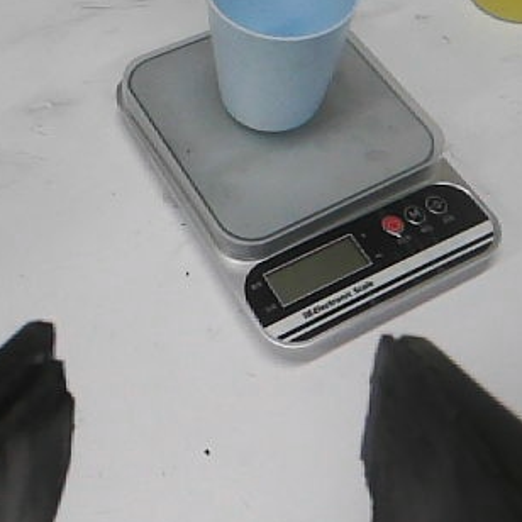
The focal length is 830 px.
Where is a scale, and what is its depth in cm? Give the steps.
Position in the image: (339, 221)
Opposite edges: (198, 231), (412, 100)
Size in the image = sqrt((412 - 198)^2 + (231 - 100)^2) = 251 px
True size ≈ 14.4 cm
Depth = focal length * true size / size in the image = 830 * 14.4 / 251 = 47.6 cm
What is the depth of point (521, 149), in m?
0.501
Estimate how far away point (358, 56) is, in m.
0.491
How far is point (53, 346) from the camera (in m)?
0.114
